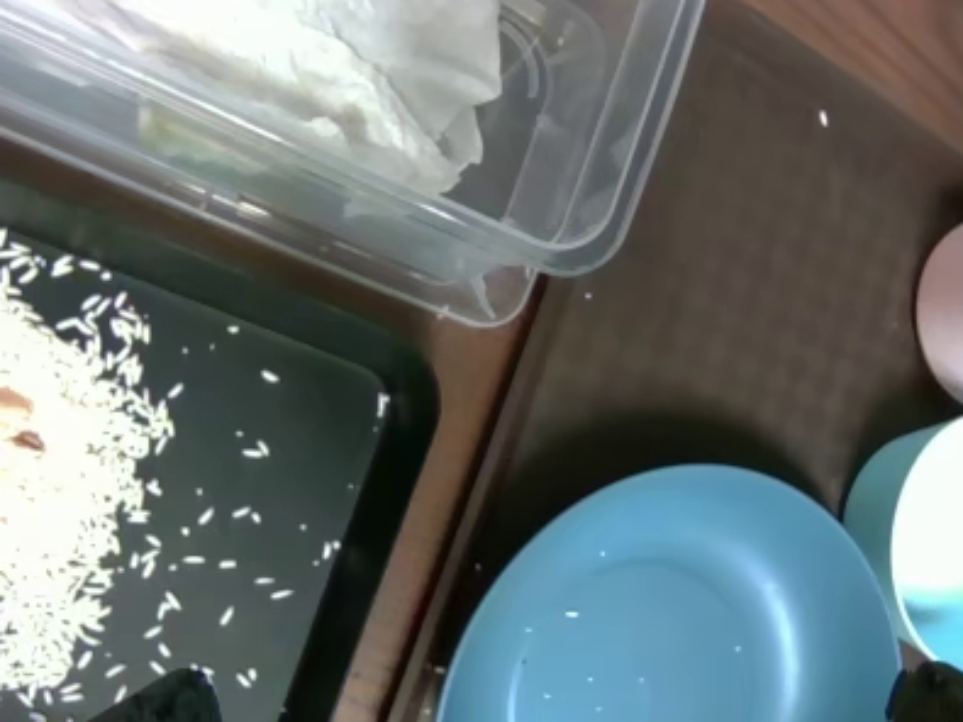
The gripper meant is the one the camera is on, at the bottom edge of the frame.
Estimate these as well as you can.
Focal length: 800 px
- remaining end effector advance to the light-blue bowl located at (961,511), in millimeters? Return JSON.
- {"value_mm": 266}
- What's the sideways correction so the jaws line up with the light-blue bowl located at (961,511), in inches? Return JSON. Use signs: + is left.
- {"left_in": -8.1}
